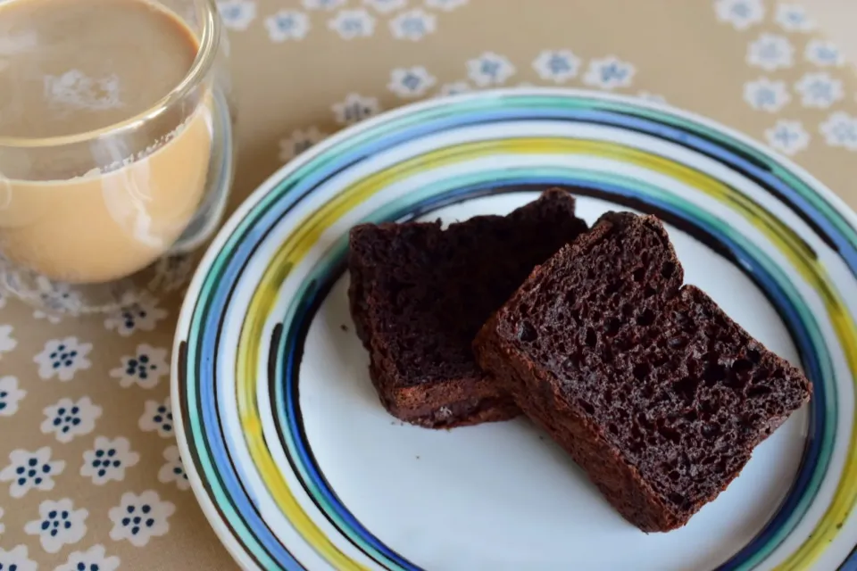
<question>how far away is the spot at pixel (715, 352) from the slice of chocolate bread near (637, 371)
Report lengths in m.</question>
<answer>0.025 metres</answer>
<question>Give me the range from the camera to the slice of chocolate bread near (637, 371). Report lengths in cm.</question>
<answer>38.7 centimetres</answer>
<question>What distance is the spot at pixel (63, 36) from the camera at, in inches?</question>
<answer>16.0 inches</answer>
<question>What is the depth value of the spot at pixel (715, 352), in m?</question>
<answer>0.390 metres</answer>
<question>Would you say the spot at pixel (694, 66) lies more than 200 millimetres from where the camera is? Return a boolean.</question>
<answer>True</answer>
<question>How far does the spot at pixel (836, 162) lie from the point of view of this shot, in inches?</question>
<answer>19.0 inches</answer>
